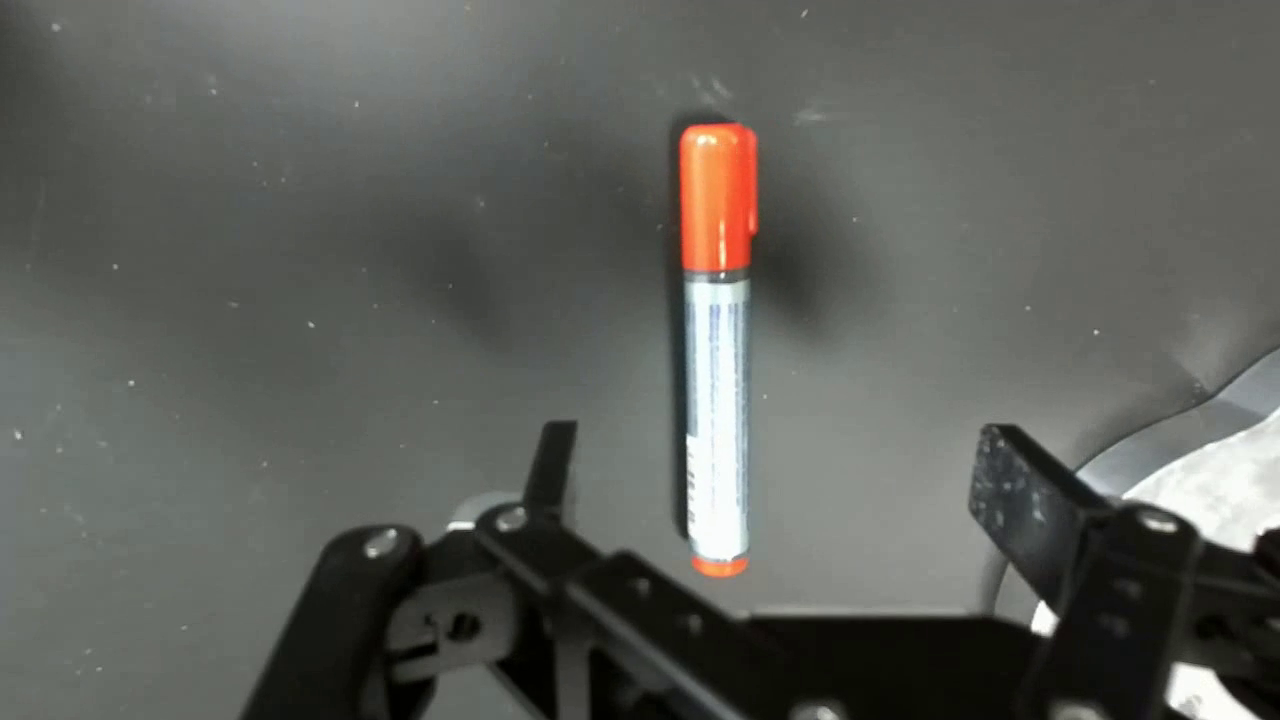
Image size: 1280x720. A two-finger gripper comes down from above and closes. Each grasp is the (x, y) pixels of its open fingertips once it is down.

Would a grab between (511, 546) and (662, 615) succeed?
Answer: No

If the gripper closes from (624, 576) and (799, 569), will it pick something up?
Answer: No

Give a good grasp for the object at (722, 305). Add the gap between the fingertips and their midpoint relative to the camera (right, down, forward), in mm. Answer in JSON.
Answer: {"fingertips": [[642, 361], [778, 352]], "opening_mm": 40, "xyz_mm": [19, -2, 212]}

